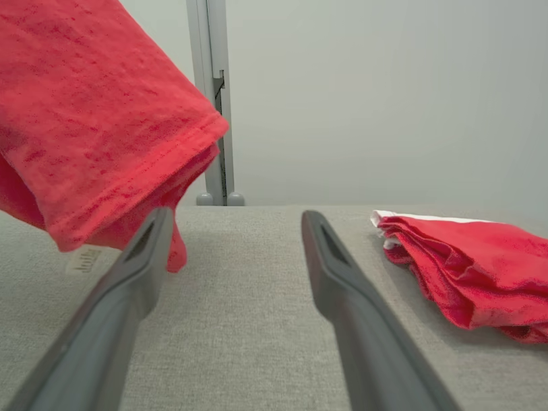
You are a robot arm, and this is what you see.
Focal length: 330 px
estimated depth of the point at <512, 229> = 13.0 inches
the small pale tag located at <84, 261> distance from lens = 12.1 inches
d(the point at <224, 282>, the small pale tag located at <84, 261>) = 5.7 inches
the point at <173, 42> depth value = 22.9 inches
